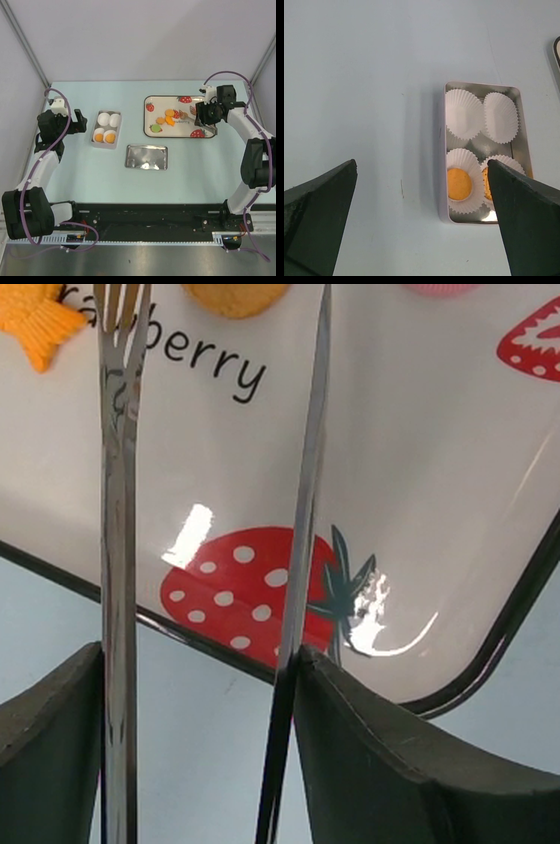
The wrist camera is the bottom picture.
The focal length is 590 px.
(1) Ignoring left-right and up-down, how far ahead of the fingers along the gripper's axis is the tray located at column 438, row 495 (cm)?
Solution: Approximately 8.6 centimeters.
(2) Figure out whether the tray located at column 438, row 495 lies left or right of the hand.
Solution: Right.
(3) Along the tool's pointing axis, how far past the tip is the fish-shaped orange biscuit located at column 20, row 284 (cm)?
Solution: Approximately 14.4 centimeters.
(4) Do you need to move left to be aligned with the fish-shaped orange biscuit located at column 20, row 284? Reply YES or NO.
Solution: YES.
